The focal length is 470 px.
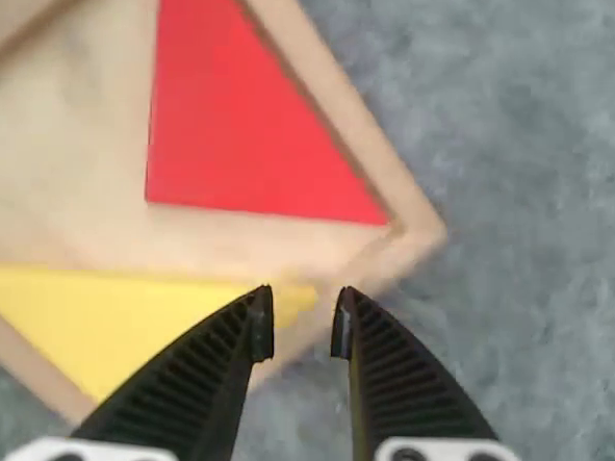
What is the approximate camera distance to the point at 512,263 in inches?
6.23

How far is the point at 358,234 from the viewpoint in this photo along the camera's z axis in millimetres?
146

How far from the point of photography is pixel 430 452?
7.4 centimetres

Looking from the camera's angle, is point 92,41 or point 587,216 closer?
point 92,41

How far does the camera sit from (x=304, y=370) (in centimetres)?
15.3

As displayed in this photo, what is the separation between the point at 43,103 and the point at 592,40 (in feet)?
0.535

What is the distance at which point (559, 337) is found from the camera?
0.550 ft

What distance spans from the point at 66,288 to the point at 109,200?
1.12 inches

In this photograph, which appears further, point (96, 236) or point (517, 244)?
point (517, 244)

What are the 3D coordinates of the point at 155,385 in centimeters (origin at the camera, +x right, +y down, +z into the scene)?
(-2.9, 2.9, 9.0)

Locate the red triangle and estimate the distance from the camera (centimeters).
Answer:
(231,134), 13.4 centimeters

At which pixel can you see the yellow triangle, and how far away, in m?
[110, 316], 0.138 m

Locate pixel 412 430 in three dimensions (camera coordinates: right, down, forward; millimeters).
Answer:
(18, 34, 81)

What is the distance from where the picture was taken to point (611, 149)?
6.14 inches

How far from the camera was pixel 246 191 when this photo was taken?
13.7 cm

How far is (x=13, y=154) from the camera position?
0.414ft

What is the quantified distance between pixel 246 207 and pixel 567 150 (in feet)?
0.347

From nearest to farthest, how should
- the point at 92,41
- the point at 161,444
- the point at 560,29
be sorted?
the point at 161,444, the point at 92,41, the point at 560,29

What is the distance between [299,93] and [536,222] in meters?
0.090
